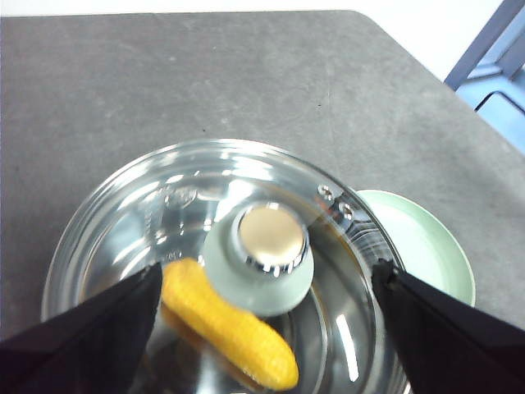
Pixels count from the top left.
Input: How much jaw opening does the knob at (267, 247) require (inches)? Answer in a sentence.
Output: The breadth of the knob at (267, 247) is about 1.8 in.
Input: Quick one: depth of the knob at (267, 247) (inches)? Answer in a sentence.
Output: The knob at (267, 247) is at a depth of 8.1 in.
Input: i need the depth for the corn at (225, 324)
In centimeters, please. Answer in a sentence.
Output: The corn at (225, 324) is at a depth of 28.0 cm.
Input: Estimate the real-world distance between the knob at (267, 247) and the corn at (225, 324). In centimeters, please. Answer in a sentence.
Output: Measured in 3D, the distance from the knob at (267, 247) to the corn at (225, 324) is 10.6 cm.
